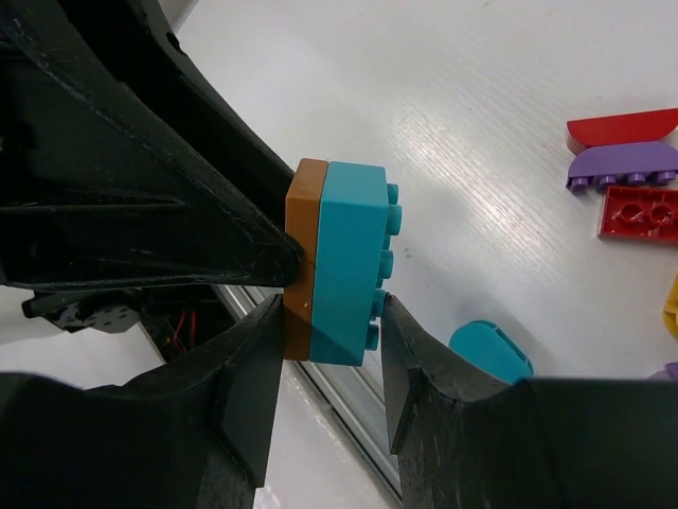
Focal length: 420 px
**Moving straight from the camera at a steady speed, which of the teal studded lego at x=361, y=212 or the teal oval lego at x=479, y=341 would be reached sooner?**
the teal studded lego

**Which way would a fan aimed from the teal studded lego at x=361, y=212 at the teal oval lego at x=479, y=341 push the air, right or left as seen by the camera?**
right

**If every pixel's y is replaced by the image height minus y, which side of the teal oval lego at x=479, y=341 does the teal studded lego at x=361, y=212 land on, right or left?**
left

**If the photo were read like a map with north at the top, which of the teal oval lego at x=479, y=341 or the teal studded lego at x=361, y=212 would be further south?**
the teal oval lego

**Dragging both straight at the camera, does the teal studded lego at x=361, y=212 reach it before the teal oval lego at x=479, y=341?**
yes

